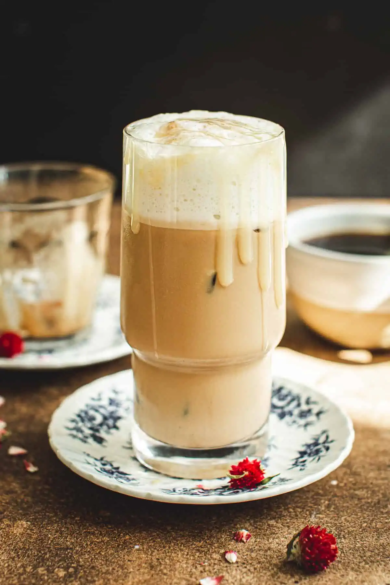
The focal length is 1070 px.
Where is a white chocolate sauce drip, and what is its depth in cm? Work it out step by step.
Location: (225, 256)
Endpoints: (224, 286), (226, 229)
Size in pixels = √((226 - 224)² + (286 - 229)²) = 57 px
Physical size ≈ 2.4 cm
Distance = focal length · physical size / size in pixels = 1070 · 2.4 / 57 = 45.1 cm
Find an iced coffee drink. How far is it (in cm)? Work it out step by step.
Location: (203, 283)
Endpoints: (194, 476), (206, 114)
Size in pixels = √((206 - 194)² + (476 - 114)²) = 362 px
Physical size ≈ 15.4 cm
Distance = focal length · physical size / size in pixels = 1070 · 15.4 / 362 = 45.5 cm
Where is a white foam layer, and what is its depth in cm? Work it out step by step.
Location: (204, 170)
Endpoints: (124, 166), (283, 172)
Size in pixels = √((283 - 124)² + (172 - 166)²) = 159 px
Physical size ≈ 6.6 cm
Distance = focal length · physical size / size in pixels = 1070 · 6.6 / 159 = 44.4 cm
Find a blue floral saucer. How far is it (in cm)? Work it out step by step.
Location: (119, 468)
Endpoints: (51, 440), (350, 445)
Size in pixels = √((350 - 51)² + (445 - 440)²) = 299 px
Physical size ≈ 13.7 cm
Distance = focal length · physical size / size in pixels = 1070 · 13.7 / 299 = 49.0 cm
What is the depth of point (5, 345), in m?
0.59
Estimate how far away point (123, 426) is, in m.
0.52
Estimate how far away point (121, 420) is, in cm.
52.1
